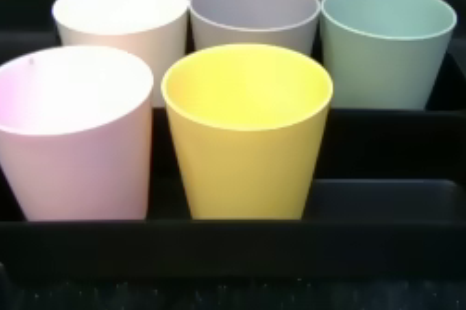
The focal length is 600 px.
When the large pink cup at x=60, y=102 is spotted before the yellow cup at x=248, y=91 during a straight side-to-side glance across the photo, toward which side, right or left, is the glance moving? Right.
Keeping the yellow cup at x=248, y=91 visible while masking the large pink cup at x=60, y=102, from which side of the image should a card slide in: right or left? Left.
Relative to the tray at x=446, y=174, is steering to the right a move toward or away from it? Toward.
